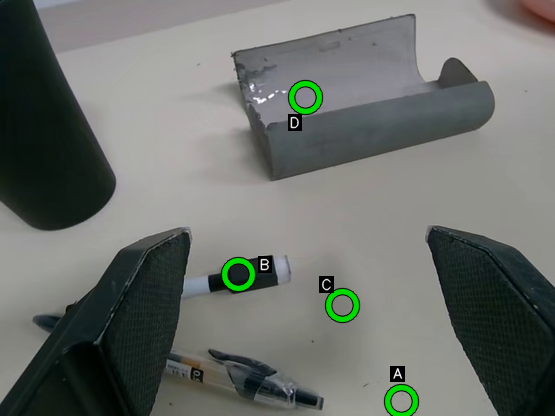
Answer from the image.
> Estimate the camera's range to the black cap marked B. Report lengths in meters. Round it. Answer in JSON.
{"result_m": 0.17}
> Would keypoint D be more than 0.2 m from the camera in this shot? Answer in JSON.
{"result": true}
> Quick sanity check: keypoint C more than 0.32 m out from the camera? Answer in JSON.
{"result": false}
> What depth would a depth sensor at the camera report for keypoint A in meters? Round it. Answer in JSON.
{"result_m": 0.13}
